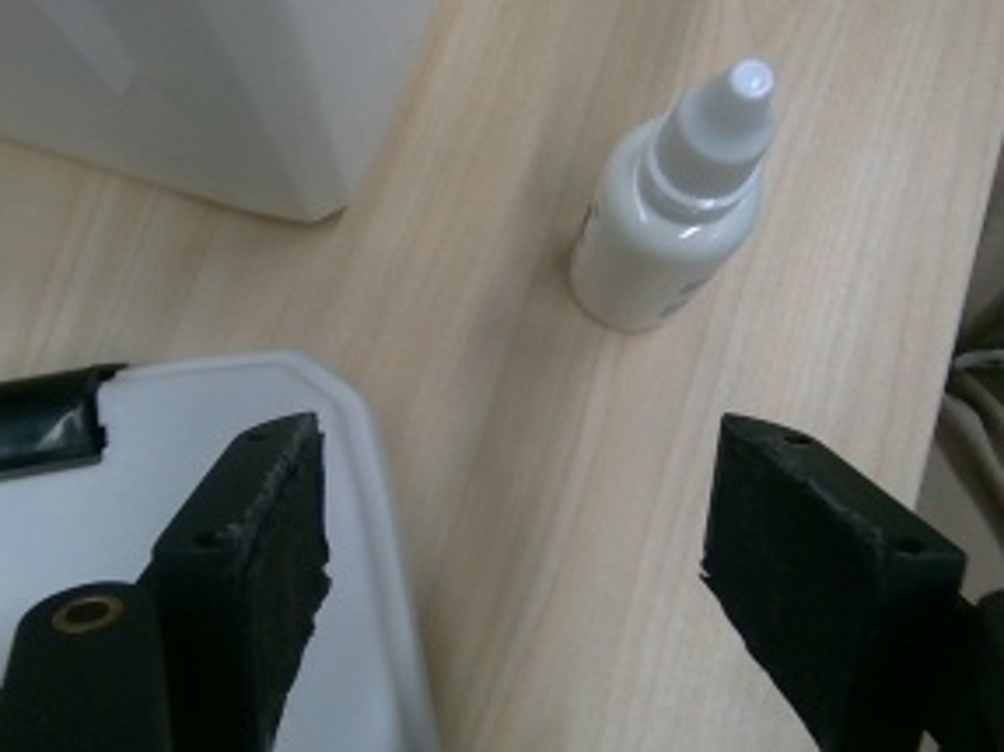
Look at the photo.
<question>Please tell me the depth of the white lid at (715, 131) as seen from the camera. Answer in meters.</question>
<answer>0.115 m</answer>
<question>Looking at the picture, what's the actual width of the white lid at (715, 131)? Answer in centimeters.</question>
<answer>1.6 cm</answer>
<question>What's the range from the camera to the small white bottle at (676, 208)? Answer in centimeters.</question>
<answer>13.2 cm</answer>
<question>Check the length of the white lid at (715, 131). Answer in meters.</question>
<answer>0.026 m</answer>
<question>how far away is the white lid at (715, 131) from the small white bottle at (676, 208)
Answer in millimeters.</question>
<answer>18 mm</answer>
